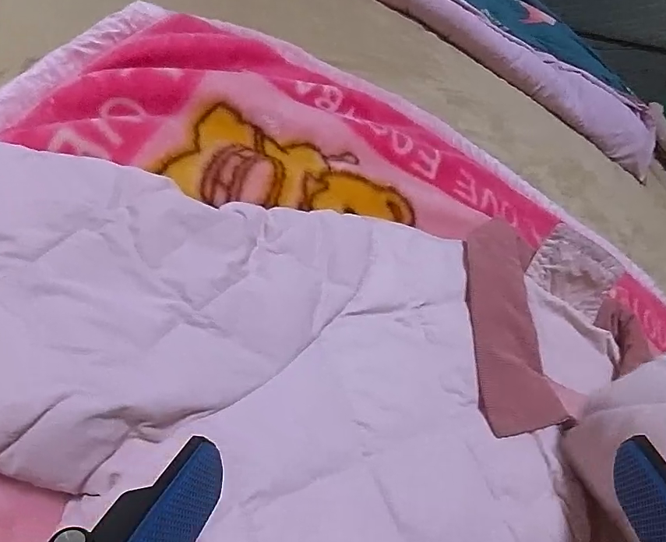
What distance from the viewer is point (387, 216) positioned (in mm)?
397

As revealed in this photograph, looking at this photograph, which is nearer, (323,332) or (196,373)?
(196,373)

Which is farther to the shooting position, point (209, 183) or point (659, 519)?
point (209, 183)

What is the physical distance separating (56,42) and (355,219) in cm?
37.0

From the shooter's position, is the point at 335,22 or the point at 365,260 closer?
the point at 365,260

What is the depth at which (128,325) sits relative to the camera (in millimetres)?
207

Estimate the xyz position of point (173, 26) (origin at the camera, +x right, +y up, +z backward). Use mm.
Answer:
(-171, 247, -425)

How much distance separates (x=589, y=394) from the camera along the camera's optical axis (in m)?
0.350

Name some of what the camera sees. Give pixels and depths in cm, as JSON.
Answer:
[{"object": "pink cartoon blanket", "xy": [259, 111], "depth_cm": 40.8}, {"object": "dusty-rose collar", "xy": [505, 338], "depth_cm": 31.7}, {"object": "pale pink quilted jacket", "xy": [337, 455], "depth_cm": 22.1}]

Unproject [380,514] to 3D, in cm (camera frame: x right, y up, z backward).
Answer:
(2.0, -11.7, -21.0)

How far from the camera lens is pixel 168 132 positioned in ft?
1.135

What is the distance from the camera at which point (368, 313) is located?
28.7 cm

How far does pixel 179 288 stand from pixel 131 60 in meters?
0.258

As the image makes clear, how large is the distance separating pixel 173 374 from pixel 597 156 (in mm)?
1040

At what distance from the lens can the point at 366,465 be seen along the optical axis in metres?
0.225

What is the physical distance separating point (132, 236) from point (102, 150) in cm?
10.8

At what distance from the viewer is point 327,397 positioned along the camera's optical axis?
240 mm

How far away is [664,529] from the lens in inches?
2.64
